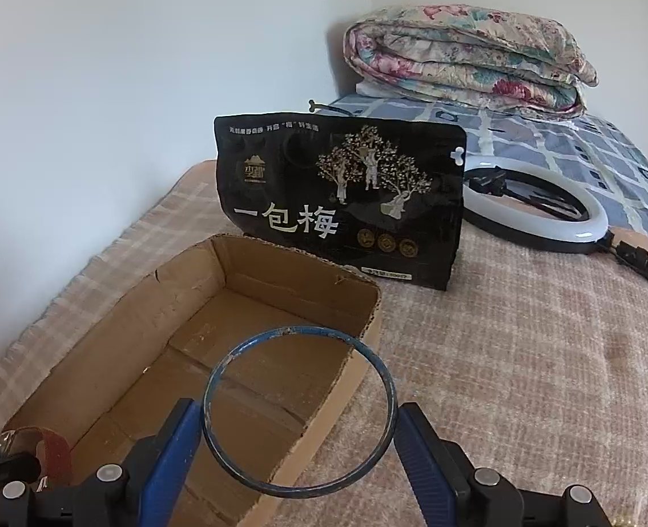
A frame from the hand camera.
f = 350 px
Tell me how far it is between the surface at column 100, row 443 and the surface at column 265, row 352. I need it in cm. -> 14.9 cm
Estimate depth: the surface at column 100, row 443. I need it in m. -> 0.196 m
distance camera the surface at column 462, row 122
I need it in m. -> 0.745 m
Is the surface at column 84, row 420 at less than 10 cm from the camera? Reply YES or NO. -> NO
